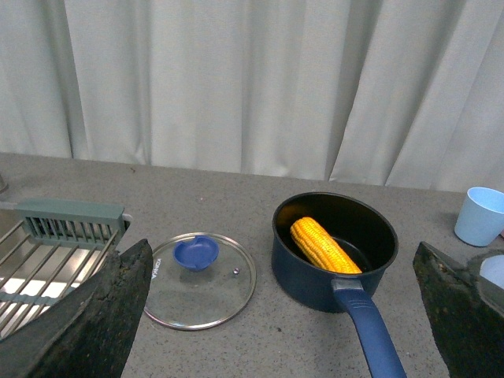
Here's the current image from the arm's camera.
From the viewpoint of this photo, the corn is 17.2 inches away.
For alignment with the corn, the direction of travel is right.
